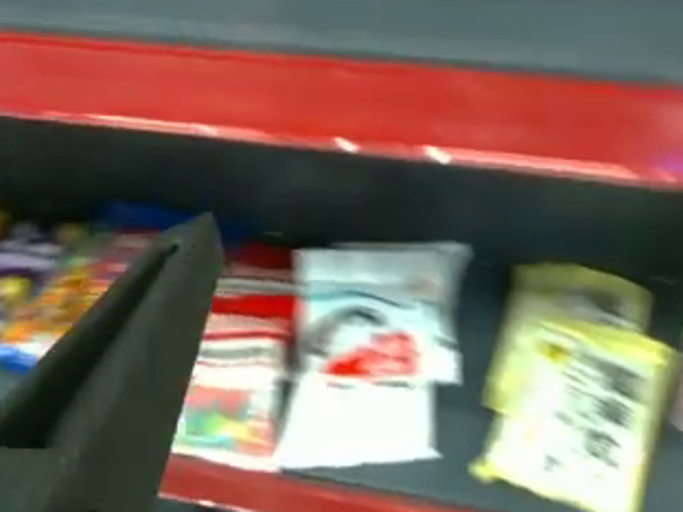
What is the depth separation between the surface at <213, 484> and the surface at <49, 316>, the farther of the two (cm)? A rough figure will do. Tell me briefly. 10 cm more distance.
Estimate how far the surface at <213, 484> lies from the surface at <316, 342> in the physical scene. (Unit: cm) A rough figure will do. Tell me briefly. Around 16 cm, point to point.
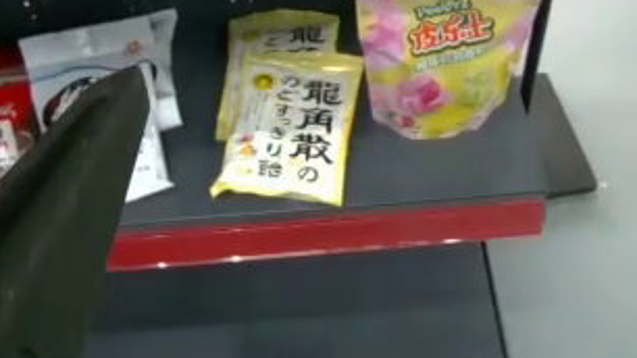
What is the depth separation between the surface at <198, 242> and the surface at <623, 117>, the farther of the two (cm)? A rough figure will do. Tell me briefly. 59 cm more distance.
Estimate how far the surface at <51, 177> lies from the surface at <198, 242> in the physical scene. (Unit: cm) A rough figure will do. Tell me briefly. Around 61 cm, point to point.
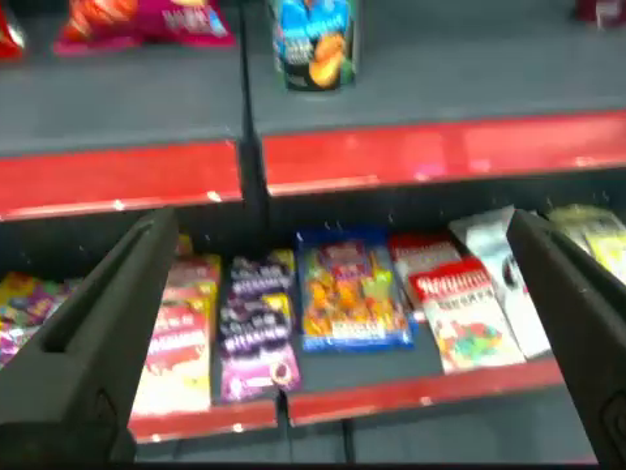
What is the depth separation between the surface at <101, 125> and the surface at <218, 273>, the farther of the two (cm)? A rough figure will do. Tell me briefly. 42 cm more distance.
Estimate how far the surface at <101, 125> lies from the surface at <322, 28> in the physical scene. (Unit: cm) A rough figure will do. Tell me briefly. Around 17 cm, point to point.
